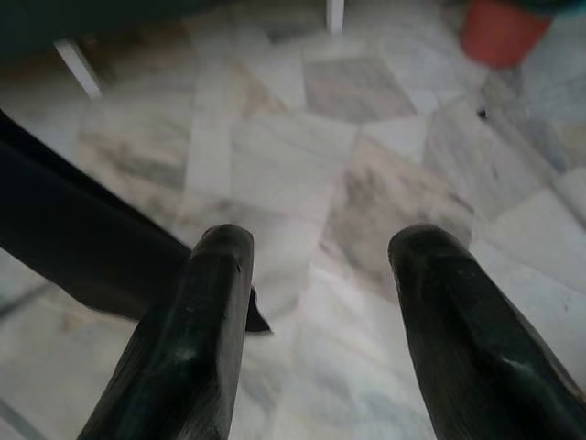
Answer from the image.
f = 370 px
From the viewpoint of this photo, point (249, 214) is 84.4 cm away.
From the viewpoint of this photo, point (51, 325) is 78.2 cm away.
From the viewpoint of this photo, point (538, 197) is 84.0 cm away.
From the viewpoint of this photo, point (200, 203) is 86.0 cm away.
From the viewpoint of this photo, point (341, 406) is 65.7 cm away.
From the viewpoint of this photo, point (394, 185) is 86.4 cm away.
